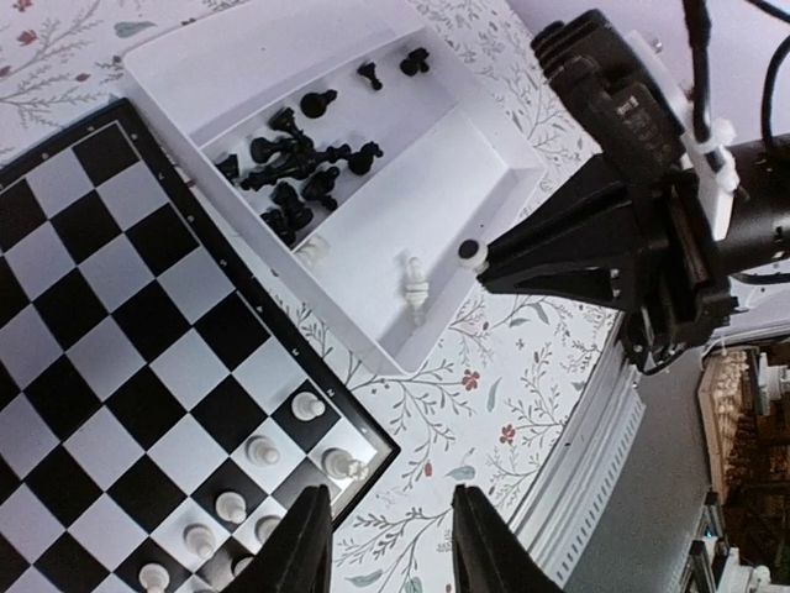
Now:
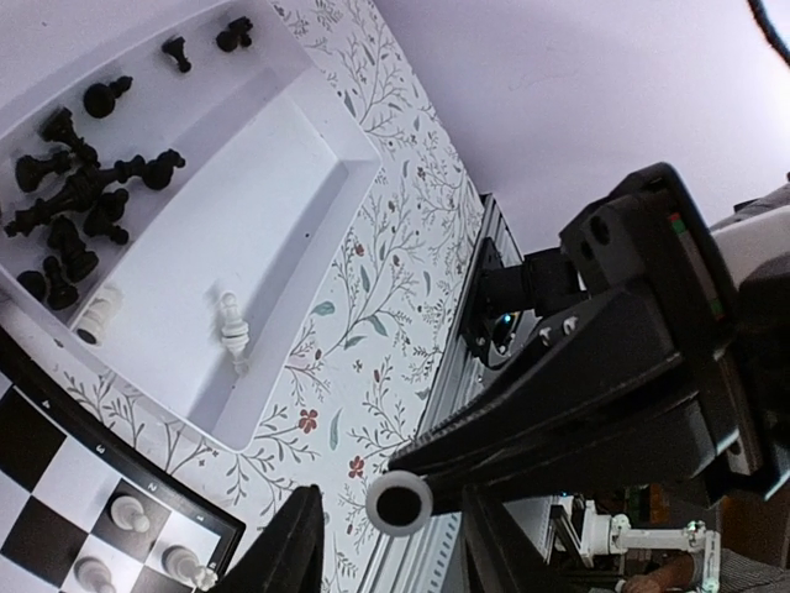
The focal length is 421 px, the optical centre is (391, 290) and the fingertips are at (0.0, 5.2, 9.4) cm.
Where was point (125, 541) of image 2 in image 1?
[296, 430]
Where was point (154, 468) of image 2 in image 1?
[336, 380]
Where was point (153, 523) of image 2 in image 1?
[324, 422]
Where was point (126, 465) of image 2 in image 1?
[313, 369]
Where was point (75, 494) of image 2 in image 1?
[266, 382]
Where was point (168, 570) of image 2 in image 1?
[325, 465]
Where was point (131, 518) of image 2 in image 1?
[308, 410]
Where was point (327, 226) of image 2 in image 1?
[499, 220]
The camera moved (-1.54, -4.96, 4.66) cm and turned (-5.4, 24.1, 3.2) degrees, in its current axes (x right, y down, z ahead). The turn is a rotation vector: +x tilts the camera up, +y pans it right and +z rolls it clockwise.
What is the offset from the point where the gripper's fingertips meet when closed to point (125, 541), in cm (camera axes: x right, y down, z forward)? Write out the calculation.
Match in image 1: (296, 430)
Lens distortion: too large to triangulate
Depth ≈ 14.1 cm
Right of the camera ≈ -12.1 cm
Down from the camera ≈ 11.4 cm
From the fingertips = (right, down, depth) - fingertips = (-12.1, 11.4, 14.1) - (0.0, 5.2, 9.4) = (-12.1, 6.2, 4.7) cm
Would closing now pinch that exact spot? no
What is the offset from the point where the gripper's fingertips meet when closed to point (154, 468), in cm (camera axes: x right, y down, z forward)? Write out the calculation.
Match in image 1: (336, 380)
Lens distortion: too large to triangulate
Depth ≈ 16.6 cm
Right of the camera ≈ -11.2 cm
Down from the camera ≈ 8.5 cm
From the fingertips = (right, down, depth) - fingertips = (-11.2, 8.5, 16.6) - (0.0, 5.2, 9.4) = (-11.2, 3.3, 7.2) cm
Would closing now pinch that exact spot? no
